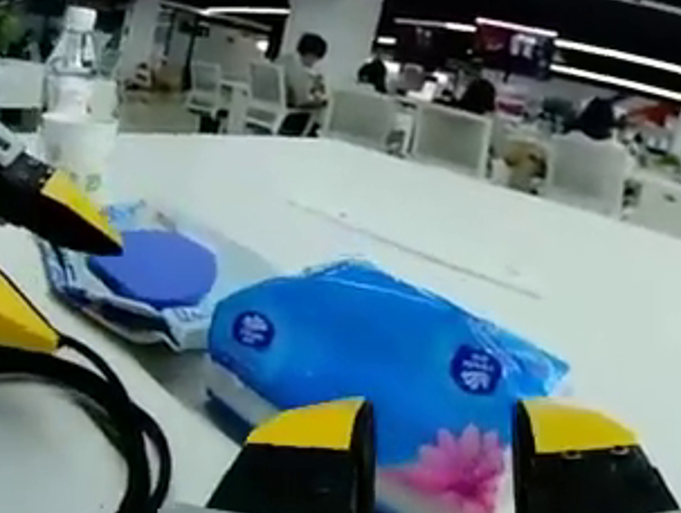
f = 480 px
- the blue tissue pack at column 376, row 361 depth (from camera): 0.172 metres
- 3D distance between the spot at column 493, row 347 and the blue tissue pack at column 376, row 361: 0.042 metres
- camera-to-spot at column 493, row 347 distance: 0.163 metres
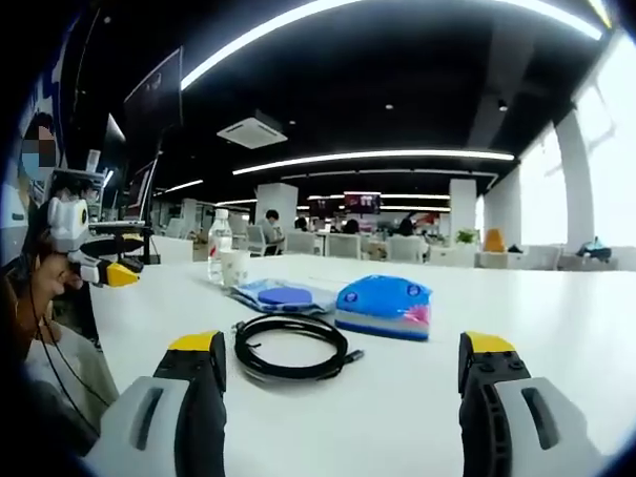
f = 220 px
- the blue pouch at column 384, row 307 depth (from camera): 0.284 metres
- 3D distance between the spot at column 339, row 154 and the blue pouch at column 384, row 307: 4.321 metres
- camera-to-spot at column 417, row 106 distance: 2.633 metres
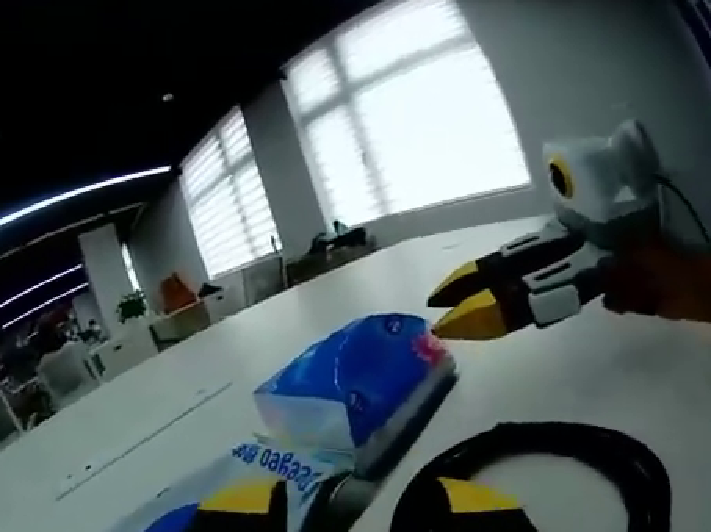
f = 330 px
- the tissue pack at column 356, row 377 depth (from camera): 0.206 metres
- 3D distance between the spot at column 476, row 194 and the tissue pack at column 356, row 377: 2.185 metres
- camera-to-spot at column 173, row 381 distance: 0.528 metres
